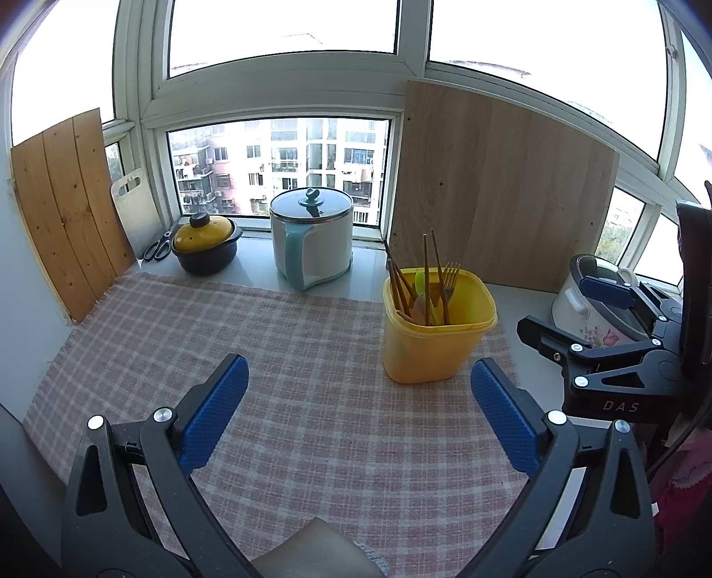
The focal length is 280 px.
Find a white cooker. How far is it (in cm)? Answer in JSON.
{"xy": [312, 221], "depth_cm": 46.8}
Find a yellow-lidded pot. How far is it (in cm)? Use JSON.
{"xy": [204, 231], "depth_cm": 52.7}
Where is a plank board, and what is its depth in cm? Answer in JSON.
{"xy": [512, 189], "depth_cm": 48.9}
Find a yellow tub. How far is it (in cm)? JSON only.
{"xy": [418, 354], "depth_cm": 32.9}
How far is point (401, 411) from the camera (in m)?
0.354
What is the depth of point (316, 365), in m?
0.409
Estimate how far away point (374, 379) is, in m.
0.395
